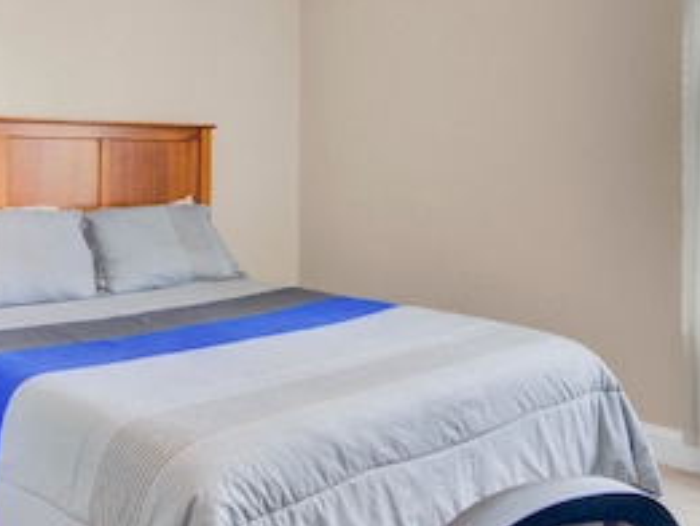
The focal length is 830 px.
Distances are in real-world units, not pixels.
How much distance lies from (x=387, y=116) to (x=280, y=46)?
772mm

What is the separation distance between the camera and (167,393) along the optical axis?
192 cm

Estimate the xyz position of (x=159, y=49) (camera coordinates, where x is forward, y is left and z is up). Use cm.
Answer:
(381, 90, 101)

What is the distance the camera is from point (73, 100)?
352cm

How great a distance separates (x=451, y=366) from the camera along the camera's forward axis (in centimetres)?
219

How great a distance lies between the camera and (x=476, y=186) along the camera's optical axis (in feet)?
12.2

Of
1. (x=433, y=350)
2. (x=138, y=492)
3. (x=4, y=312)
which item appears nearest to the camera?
(x=138, y=492)

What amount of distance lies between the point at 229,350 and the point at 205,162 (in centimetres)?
182

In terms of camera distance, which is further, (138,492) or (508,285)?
(508,285)

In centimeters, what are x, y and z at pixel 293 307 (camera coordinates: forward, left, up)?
(291, 20, -14)

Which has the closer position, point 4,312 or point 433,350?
point 433,350

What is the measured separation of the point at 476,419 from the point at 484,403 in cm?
5

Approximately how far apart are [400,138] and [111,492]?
262 cm

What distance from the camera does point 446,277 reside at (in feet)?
12.7

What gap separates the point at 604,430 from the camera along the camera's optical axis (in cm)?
243

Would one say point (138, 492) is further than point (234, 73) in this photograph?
No

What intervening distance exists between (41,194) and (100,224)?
0.33 meters

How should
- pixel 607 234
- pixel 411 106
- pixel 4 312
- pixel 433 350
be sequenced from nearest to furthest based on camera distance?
pixel 433 350 < pixel 4 312 < pixel 607 234 < pixel 411 106

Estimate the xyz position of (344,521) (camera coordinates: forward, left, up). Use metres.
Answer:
(1.78, 0.01, -0.52)

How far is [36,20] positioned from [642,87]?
2450 millimetres

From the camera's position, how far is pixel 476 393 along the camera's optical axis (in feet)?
6.88

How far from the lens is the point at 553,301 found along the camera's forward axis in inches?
138

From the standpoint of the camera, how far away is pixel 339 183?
430 cm
